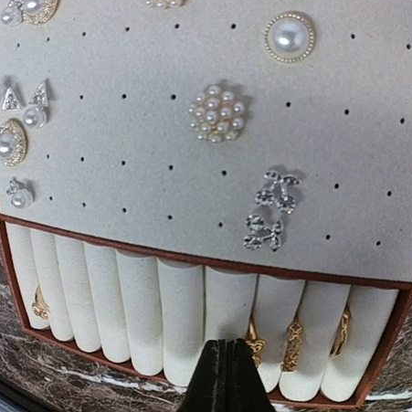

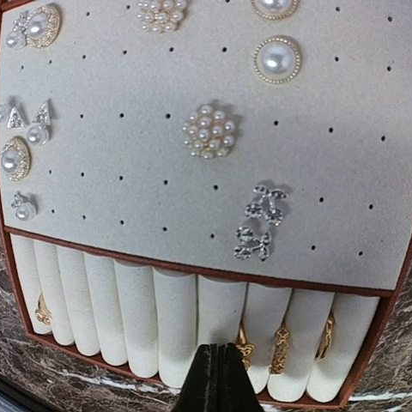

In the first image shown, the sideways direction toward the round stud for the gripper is right.
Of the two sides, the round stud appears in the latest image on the right.
